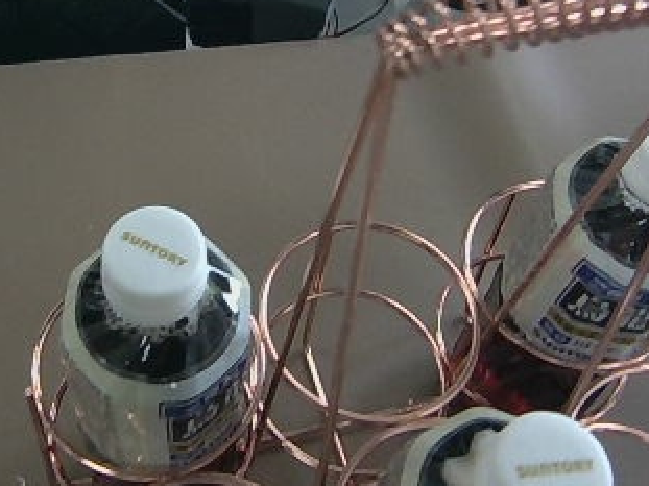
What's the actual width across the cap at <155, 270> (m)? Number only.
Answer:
0.029
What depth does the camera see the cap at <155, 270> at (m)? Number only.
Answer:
0.268
